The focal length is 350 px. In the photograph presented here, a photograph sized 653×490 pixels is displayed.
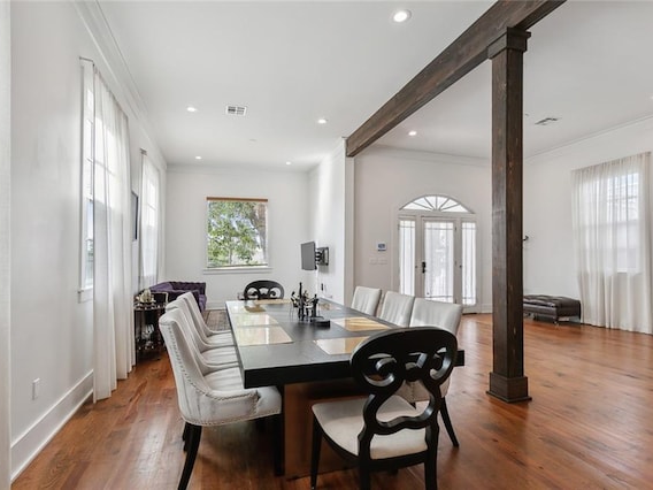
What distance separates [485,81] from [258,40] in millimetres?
2687

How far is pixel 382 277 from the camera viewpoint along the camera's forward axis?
6.64 meters

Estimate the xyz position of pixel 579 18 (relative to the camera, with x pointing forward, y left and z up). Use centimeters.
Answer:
(314, -221, 198)

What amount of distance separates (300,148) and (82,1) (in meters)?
4.28

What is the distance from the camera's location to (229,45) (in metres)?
3.31

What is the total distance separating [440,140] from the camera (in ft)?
21.0

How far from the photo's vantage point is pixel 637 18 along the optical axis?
3162 millimetres

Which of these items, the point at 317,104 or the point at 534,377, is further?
the point at 317,104

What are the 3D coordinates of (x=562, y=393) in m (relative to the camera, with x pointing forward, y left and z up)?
(3.11, -2.05, -1.30)

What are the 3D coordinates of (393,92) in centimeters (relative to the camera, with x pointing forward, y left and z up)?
(441, -84, 192)

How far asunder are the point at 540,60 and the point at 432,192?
3457 mm

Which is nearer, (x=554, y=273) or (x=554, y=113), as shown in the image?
(x=554, y=113)

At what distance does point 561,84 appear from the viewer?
14.2ft

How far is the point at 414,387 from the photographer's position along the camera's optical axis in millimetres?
2228

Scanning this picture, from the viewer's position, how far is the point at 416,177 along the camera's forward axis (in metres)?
7.04

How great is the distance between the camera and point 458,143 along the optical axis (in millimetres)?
6518

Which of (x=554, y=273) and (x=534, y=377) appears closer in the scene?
(x=534, y=377)

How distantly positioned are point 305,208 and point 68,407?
6.54m

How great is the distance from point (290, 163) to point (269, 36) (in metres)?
4.57

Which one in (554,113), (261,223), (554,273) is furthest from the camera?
(261,223)

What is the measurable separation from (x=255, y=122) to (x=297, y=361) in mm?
4464

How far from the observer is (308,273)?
8396 mm

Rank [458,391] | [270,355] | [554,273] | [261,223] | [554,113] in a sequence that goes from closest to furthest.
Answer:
1. [270,355]
2. [458,391]
3. [554,113]
4. [554,273]
5. [261,223]
